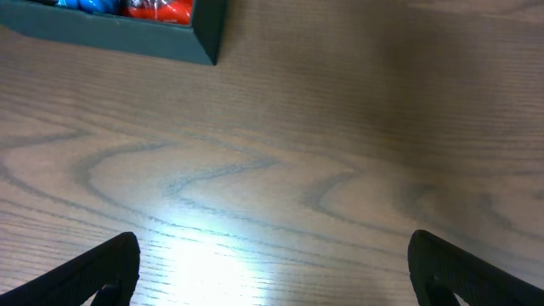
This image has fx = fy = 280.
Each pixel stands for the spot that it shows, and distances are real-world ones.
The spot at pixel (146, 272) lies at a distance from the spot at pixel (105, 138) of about 5.6 in.
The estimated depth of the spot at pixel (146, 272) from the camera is 10.7 in.
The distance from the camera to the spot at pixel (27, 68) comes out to 11.2 in.
